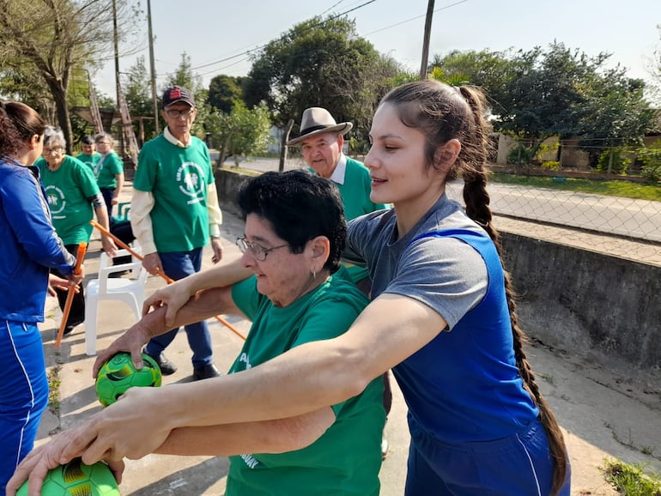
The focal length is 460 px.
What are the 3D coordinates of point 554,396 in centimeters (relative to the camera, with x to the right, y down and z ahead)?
(166, 111, 344)

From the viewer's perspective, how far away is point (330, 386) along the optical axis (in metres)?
0.88

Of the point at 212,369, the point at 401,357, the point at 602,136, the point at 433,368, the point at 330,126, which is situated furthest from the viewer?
the point at 602,136

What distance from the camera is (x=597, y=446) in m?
2.89

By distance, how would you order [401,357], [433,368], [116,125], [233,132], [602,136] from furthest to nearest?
[116,125]
[602,136]
[233,132]
[433,368]
[401,357]

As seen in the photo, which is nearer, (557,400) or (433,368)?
(433,368)

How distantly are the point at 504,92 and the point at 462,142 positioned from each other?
884 inches

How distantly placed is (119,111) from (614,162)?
20.1 metres

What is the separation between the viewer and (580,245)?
13.3ft

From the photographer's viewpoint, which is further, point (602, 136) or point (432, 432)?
point (602, 136)

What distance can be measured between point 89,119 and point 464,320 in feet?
76.4

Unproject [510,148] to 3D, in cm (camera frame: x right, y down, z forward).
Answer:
(736, -409, 1894)

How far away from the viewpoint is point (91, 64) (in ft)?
51.3

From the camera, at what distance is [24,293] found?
2074mm

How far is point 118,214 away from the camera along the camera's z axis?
658 centimetres

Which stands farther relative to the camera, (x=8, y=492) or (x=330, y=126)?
(x=330, y=126)

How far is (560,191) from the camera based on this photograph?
36.9 ft

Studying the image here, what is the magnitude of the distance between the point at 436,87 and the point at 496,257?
542 millimetres

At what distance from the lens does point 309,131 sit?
305cm

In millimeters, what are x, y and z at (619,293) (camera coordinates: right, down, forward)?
(2287, 357, 3666)

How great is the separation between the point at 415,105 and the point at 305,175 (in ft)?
1.20

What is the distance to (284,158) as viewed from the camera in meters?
10.5

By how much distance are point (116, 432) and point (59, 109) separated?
644 inches
